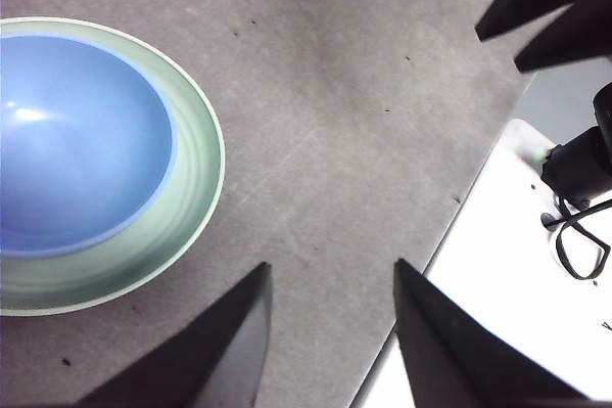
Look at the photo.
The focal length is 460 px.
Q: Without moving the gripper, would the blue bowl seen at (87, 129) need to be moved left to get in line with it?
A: Nope.
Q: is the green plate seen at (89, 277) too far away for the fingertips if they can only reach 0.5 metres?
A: Nope.
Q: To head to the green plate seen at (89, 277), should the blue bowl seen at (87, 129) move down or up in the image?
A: down
